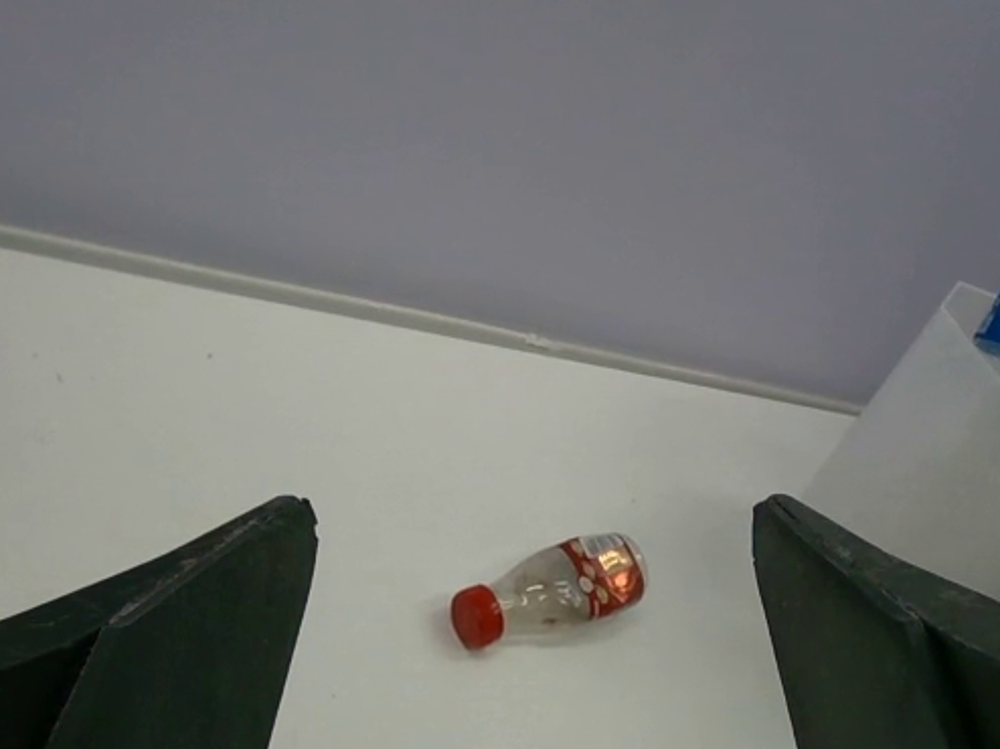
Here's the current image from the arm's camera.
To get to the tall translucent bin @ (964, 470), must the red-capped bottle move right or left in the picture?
right
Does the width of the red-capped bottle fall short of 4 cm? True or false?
false
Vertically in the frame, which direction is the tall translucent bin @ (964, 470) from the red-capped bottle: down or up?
up
